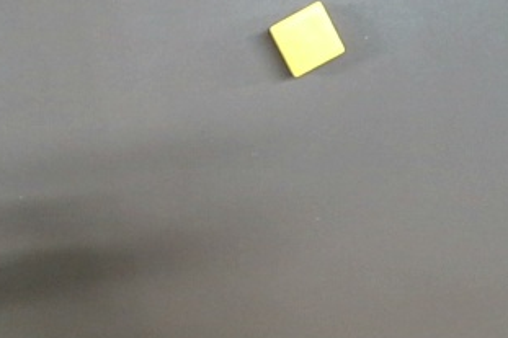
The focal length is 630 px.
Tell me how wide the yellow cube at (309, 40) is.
5.0 centimeters
